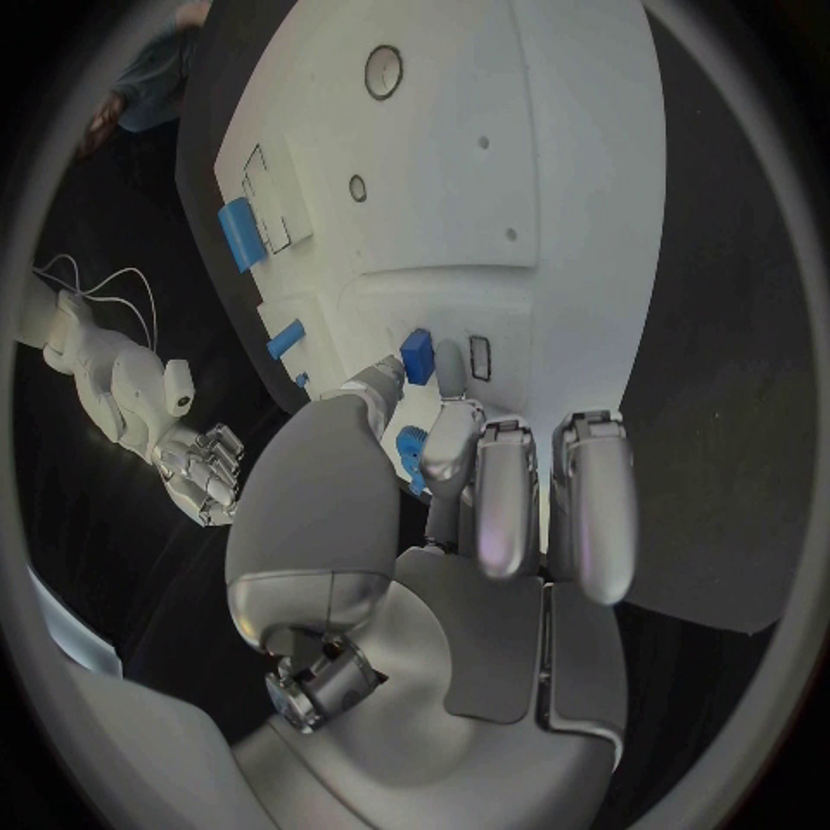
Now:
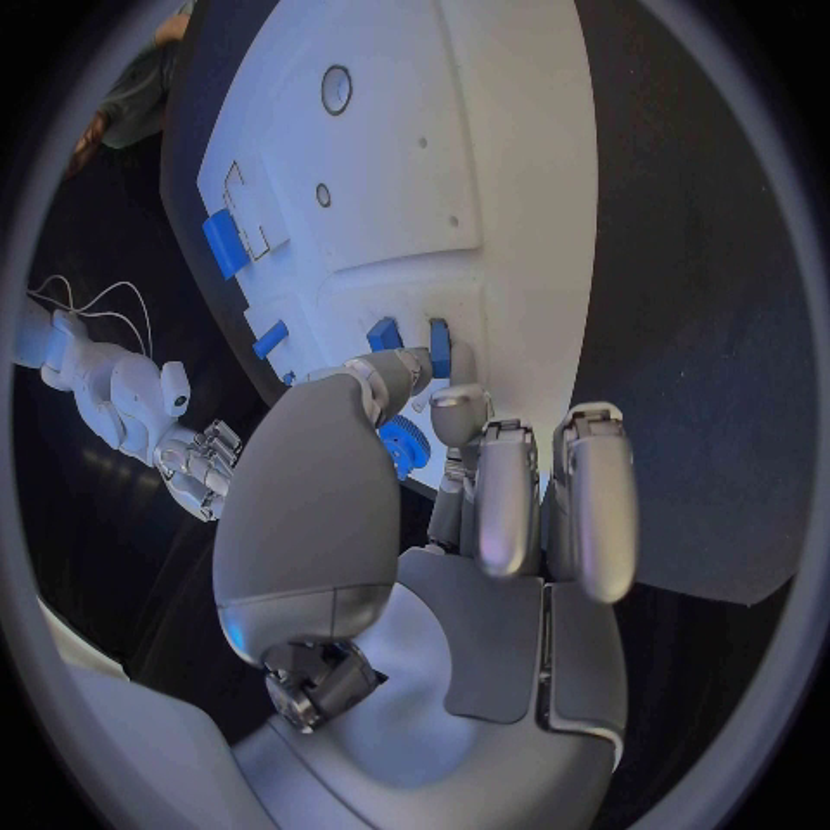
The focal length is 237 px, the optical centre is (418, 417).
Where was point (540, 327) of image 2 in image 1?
[588, 357]
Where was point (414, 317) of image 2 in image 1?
[452, 332]
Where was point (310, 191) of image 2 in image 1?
[342, 182]
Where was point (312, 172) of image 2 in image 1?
[346, 161]
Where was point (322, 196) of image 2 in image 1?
[356, 189]
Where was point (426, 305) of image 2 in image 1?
[467, 321]
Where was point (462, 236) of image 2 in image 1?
[518, 251]
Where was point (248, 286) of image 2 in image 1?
[263, 280]
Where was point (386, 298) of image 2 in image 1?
[421, 309]
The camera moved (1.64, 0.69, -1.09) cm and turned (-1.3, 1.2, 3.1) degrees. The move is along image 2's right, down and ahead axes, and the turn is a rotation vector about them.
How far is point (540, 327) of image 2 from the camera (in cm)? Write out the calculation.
In image 1: (588, 357)
Lens distortion: too large to triangulate
Estimated depth ≈ 10.7 cm
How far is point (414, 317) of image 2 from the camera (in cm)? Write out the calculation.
In image 1: (452, 332)
Lens distortion: too large to triangulate
Estimated depth ≈ 13.7 cm
